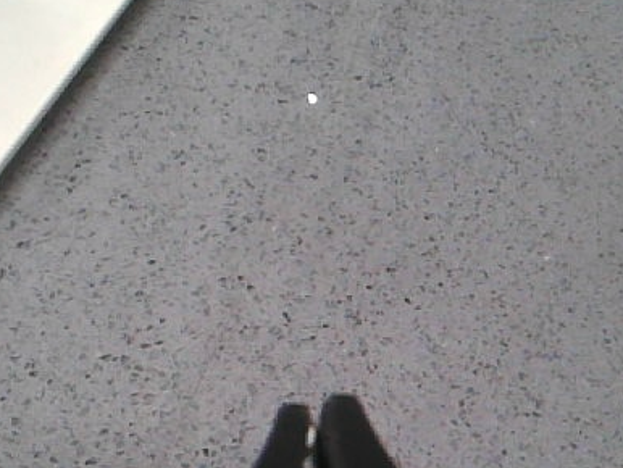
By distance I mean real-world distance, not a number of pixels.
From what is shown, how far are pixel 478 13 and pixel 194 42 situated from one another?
0.153 metres

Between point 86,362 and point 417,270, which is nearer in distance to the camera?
point 86,362

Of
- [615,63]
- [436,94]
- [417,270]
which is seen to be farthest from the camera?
[615,63]

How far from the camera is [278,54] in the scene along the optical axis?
354mm

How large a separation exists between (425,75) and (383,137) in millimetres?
49

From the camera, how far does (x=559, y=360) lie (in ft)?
0.997

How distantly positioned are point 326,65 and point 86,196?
128 mm

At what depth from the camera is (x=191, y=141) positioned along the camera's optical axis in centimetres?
31.6

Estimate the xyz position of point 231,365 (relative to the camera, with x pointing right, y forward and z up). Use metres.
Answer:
(-0.027, 0.269, -0.045)

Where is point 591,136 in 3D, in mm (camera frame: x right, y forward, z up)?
(134, 378, 47)

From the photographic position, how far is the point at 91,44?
0.312m

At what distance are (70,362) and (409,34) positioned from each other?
0.226m

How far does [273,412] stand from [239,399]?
0.040 feet

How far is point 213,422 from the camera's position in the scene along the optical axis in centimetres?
25.7

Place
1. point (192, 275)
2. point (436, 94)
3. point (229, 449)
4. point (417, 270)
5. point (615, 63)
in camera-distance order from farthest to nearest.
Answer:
1. point (615, 63)
2. point (436, 94)
3. point (417, 270)
4. point (192, 275)
5. point (229, 449)

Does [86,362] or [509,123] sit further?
[509,123]

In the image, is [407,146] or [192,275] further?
[407,146]

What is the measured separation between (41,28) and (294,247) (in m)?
0.138

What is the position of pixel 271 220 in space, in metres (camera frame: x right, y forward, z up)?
(-0.015, 0.305, 0.005)

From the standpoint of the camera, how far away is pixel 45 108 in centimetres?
29.5

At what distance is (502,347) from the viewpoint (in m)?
0.300

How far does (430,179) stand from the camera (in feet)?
1.106

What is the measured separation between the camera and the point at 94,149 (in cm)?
30.2
